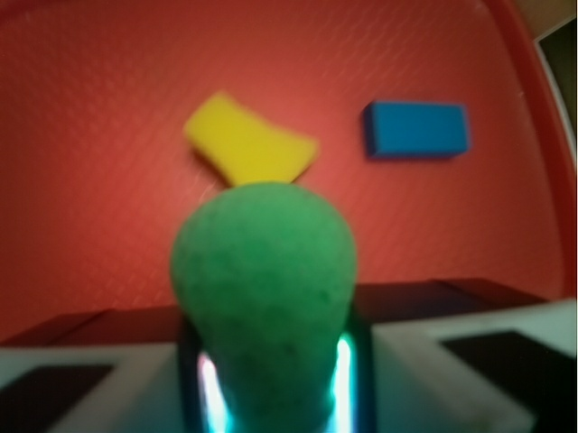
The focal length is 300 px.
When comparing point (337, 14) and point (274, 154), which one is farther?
point (337, 14)

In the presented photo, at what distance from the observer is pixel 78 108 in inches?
5.53

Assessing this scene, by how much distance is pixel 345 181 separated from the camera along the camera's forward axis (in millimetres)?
161

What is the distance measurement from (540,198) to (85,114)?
276 mm

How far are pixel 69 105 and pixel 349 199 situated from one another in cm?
15.1

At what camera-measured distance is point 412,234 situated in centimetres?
16.6

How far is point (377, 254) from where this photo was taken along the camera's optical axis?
0.16 meters

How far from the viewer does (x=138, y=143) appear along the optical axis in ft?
0.47

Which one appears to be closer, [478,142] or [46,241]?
[46,241]

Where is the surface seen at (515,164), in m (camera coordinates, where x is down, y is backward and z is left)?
(-0.036, -0.181, -0.156)

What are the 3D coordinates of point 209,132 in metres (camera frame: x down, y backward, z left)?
(-0.040, -0.132, 0.029)

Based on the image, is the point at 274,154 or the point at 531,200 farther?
the point at 531,200

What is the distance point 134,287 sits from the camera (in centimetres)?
14.1

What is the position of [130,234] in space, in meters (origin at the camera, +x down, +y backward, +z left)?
(0.007, -0.142, 0.070)

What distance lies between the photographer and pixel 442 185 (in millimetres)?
171

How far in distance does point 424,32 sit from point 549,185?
0.428 ft

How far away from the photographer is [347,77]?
0.17 metres

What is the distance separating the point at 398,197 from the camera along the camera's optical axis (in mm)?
166

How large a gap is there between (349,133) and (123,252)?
0.432ft
